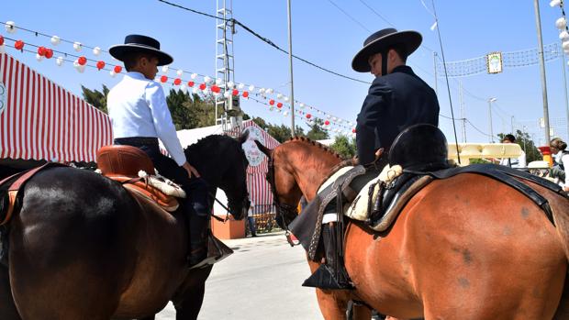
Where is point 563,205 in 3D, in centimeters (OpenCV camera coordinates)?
(121, 20, 204)

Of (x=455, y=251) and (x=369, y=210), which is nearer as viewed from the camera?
(x=455, y=251)

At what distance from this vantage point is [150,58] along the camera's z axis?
13.0 ft

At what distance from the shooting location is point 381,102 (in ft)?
10.3

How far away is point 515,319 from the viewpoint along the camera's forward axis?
6.49 feet

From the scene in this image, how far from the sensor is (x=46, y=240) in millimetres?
2461

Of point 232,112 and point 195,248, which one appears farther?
point 232,112

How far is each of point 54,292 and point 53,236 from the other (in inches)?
11.5

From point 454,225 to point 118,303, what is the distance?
6.53 ft

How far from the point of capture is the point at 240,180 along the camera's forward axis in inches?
187

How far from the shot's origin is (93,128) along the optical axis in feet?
37.4

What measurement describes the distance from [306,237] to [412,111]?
118cm

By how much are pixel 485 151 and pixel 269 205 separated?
11.2m

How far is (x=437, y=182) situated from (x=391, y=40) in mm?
1312

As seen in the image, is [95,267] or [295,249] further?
[295,249]

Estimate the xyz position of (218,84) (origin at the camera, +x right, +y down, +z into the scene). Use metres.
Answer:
(-2.47, -2.84, 17.69)

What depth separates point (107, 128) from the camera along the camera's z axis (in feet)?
38.8

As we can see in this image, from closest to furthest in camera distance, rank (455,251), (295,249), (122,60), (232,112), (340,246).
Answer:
(455,251)
(340,246)
(122,60)
(295,249)
(232,112)

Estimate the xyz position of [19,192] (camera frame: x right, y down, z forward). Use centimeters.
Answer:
(-144, 17, 255)

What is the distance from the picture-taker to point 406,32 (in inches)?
130

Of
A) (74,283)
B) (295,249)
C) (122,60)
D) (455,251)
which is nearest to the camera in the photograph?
(455,251)

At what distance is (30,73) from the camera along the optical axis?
10.0 m

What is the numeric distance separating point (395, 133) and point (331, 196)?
0.61 m
